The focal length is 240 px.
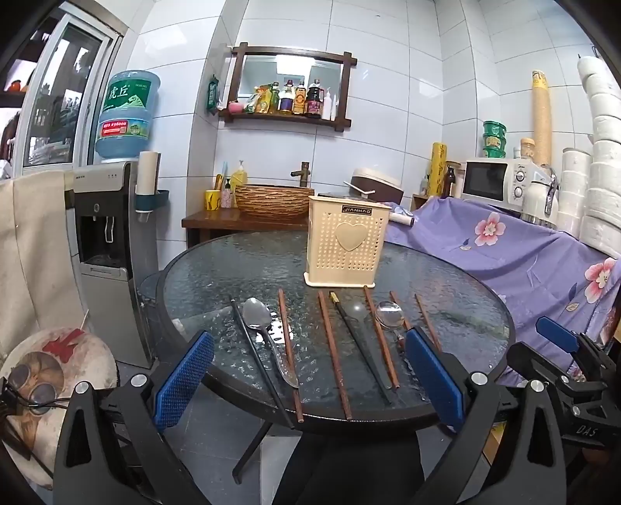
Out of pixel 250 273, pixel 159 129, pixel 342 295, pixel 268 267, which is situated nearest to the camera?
pixel 342 295

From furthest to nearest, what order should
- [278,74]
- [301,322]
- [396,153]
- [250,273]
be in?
[396,153] → [278,74] → [250,273] → [301,322]

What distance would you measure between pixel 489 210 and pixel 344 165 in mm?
878

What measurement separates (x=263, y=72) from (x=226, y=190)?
809 mm

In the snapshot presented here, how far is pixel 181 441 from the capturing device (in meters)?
0.599

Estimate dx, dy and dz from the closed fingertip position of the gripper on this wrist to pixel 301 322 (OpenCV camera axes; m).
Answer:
(-0.012, 0.048, 0.190)

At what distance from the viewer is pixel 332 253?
414mm

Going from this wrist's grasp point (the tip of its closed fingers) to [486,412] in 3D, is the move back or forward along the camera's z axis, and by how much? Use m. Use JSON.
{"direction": "back", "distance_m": 0.085}

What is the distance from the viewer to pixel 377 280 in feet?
1.622

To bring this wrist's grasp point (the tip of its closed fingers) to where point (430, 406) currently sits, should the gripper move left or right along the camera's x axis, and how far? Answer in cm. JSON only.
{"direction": "right", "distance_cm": 11.7}

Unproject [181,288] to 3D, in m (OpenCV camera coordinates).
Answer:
(-0.220, 0.045, 0.364)

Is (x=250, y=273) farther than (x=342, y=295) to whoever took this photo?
Yes

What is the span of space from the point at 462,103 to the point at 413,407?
1.717m

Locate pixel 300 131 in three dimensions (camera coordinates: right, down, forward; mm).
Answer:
(-58, -773, 1270)

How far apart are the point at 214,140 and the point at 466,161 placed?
1.449 meters

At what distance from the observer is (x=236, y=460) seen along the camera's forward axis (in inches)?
23.34

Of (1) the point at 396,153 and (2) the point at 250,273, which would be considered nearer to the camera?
(2) the point at 250,273

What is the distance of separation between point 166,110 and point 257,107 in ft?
1.718

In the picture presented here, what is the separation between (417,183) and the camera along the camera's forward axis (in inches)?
56.90

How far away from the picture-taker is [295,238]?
771 mm

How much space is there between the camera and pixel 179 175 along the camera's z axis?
35.66 inches

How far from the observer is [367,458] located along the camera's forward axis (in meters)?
0.202

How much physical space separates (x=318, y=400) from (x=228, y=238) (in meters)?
0.594

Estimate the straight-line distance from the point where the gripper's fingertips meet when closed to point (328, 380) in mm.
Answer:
126

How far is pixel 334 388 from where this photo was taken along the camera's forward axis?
0.211m

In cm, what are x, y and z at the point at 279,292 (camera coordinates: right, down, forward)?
(-5.0, 5.0, 38.7)

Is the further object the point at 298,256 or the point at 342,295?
the point at 298,256
